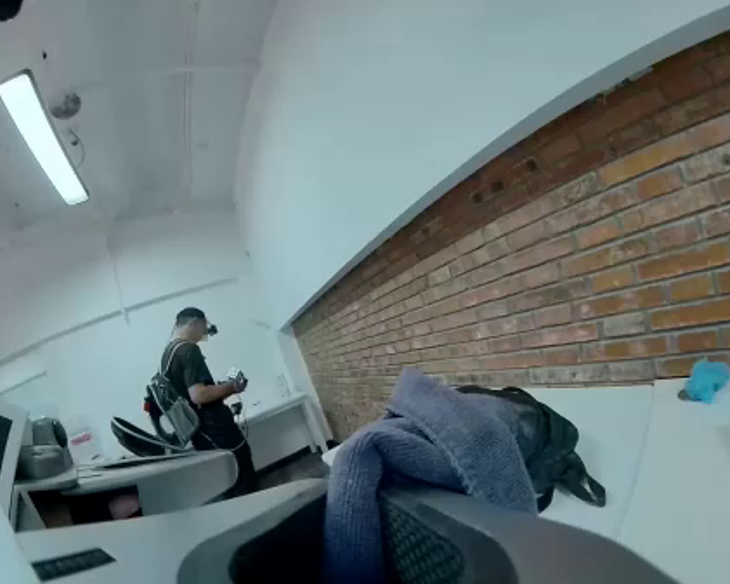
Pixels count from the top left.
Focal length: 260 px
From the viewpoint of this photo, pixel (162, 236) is 2.49 metres away.
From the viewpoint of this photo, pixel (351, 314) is 1.63 metres away.
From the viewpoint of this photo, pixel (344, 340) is 1.79 metres away.
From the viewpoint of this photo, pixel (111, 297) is 2.07 metres away.
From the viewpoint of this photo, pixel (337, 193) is 1.17 metres away.
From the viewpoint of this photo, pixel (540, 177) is 0.64 metres away.
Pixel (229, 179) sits 2.66 metres from the camera.
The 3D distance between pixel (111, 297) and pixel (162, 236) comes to 0.85 metres.
